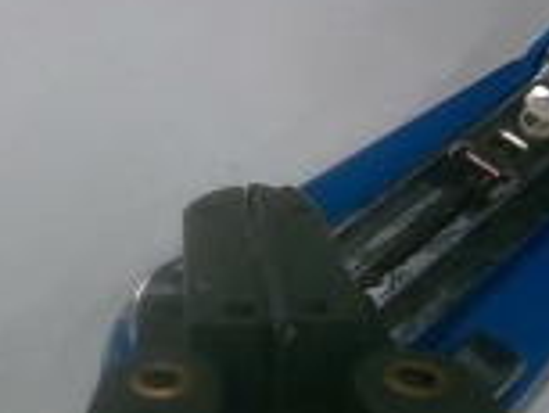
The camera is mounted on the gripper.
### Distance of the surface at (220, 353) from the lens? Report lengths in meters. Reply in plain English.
The depth is 0.080 m.

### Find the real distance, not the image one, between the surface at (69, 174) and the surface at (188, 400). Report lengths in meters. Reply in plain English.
roughly 0.110 m

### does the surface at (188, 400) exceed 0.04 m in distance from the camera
Yes.

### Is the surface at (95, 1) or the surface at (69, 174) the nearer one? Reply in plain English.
That's the surface at (69, 174).

